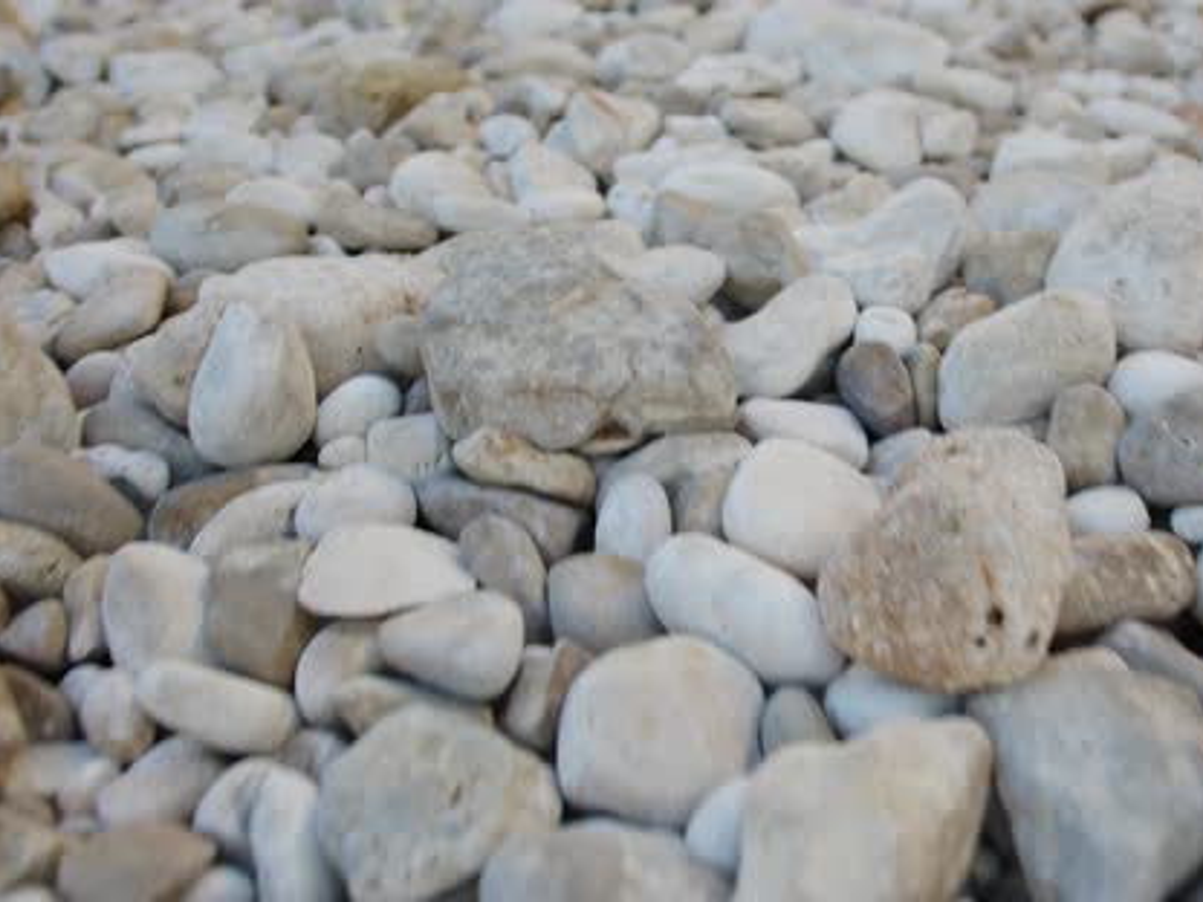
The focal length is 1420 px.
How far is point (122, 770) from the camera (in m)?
0.331
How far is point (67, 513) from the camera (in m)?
0.380
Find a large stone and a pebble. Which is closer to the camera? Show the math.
Large stone: pixel (568, 345), depth: about 40.2 cm
Pebble: pixel (955, 565), depth: about 32.4 cm
Depths: 32.4 < 40.2
Closer: pebble
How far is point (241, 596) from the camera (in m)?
0.353
